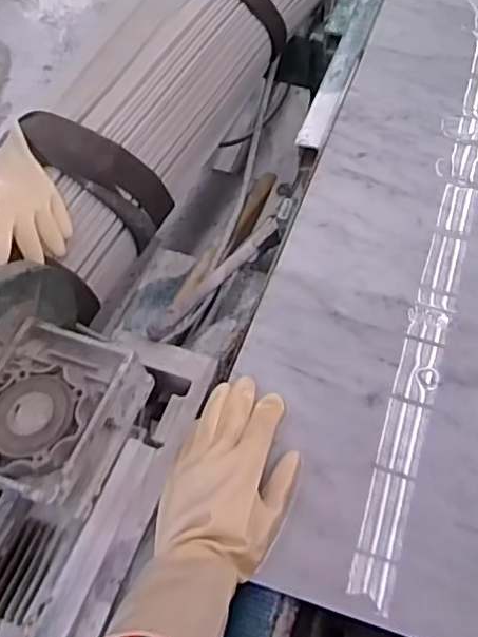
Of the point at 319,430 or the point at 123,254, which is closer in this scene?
the point at 319,430

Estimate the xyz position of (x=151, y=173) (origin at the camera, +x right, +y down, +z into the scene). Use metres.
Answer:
(-0.131, -0.226, 0.913)

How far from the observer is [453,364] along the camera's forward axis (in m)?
0.620

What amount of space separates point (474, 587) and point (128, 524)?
1.094ft

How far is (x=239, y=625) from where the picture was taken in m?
0.573

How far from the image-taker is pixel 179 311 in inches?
29.07

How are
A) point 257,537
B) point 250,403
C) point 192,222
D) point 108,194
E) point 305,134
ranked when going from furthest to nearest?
1. point 192,222
2. point 108,194
3. point 305,134
4. point 250,403
5. point 257,537

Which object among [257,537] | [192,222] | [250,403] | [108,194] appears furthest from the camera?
[192,222]

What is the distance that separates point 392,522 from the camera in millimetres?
580

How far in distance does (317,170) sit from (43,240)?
0.384 metres

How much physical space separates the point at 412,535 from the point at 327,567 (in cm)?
8.2

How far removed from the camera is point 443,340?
63.3 centimetres

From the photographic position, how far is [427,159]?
0.736 metres

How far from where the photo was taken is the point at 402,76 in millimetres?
807

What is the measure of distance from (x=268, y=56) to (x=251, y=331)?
0.599 meters

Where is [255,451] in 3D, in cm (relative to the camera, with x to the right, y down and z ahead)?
(2.0, 11.8, 58.4)

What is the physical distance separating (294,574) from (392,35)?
0.741 meters

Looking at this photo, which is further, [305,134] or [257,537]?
[305,134]

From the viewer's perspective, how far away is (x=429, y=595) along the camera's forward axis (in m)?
0.553

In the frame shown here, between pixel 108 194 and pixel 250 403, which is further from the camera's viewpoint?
pixel 108 194

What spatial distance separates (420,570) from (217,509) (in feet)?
0.632

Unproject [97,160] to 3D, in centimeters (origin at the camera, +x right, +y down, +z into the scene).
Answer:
(-20.2, -23.5, 88.1)

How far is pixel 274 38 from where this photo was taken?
1007 mm
